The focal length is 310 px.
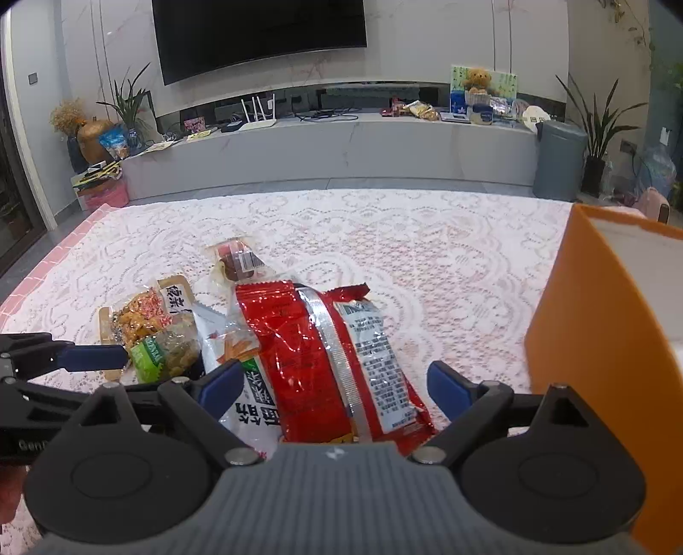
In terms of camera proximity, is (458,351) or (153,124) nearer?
(458,351)

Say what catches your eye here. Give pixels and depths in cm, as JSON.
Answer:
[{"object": "red foil bag", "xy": [324, 354], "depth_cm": 15.5}]

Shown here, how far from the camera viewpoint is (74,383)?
0.695 ft

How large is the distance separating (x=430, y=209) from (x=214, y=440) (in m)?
0.375

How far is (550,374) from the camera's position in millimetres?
155

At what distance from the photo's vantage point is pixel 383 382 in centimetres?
15.6

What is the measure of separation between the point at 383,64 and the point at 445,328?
1640 mm

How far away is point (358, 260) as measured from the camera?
0.309m

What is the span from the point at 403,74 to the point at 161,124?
1.533 metres

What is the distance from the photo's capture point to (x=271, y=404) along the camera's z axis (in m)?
0.154

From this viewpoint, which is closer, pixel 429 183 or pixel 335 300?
pixel 335 300

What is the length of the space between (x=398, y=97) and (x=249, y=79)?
83.6 centimetres

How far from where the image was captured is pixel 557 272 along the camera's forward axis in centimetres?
15.8

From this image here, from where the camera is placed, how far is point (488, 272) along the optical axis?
0.907 feet

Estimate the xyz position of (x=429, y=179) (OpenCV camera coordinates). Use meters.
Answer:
(0.455, -0.536, 1.490)

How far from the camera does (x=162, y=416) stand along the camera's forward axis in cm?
7.5

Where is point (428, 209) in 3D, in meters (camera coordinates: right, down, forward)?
(0.113, -0.098, 0.382)

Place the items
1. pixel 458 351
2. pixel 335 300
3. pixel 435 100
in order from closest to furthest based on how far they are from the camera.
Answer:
pixel 335 300 < pixel 458 351 < pixel 435 100
